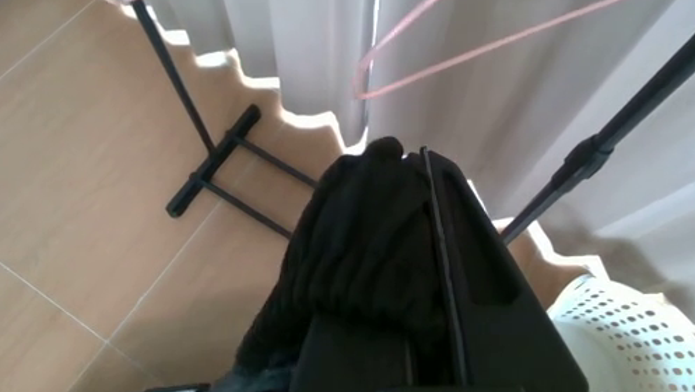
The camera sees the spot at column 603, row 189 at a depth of 37 in.
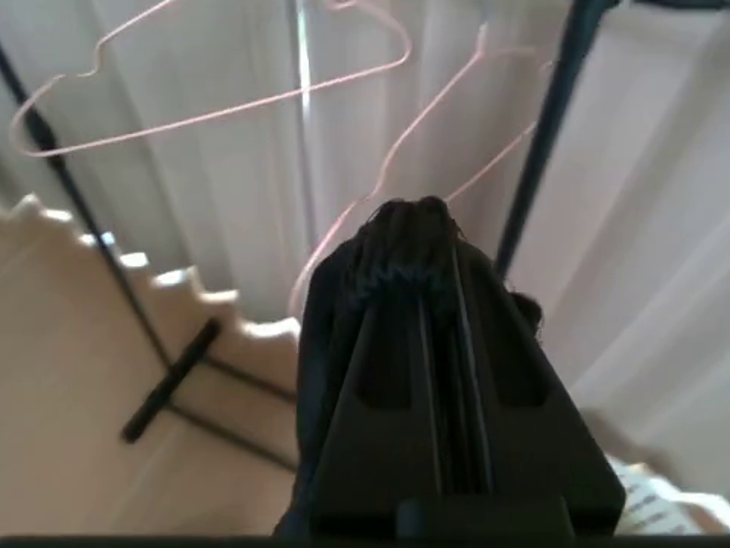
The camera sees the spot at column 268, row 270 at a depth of 52 in.
